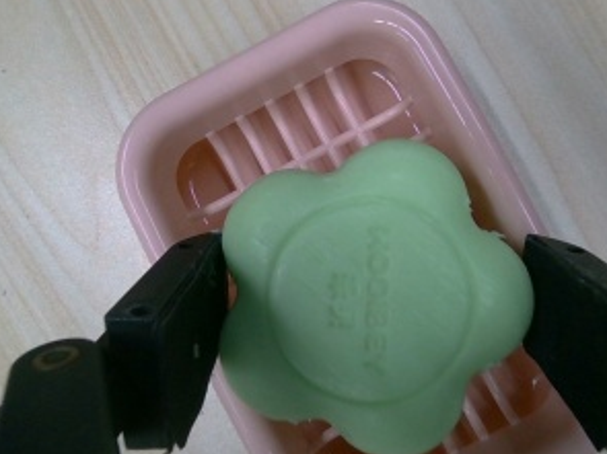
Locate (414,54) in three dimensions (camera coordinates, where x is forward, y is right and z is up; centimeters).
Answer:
(10.0, 2.5, 3.9)

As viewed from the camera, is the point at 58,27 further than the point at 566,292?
Yes

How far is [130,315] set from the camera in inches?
2.60

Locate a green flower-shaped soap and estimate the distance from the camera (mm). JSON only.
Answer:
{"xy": [373, 298], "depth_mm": 69}

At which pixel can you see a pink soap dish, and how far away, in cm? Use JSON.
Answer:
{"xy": [163, 136], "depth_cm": 10.6}

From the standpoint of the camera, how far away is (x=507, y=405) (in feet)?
0.358

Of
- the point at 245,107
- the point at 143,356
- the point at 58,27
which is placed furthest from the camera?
the point at 58,27

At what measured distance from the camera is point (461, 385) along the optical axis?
70mm

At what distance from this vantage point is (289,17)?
0.135m

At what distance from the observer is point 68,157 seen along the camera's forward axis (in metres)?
0.144

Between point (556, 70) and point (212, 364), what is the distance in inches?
4.84

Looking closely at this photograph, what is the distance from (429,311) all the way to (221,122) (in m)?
0.068

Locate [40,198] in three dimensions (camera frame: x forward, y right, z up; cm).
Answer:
(14.5, -8.3, 0.9)

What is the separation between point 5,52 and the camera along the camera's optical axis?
0.479 feet

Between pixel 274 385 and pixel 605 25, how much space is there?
13.5cm

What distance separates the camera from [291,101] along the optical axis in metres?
0.117

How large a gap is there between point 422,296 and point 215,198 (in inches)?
2.68

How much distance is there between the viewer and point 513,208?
9.9 centimetres

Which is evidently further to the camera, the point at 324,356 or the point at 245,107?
the point at 245,107
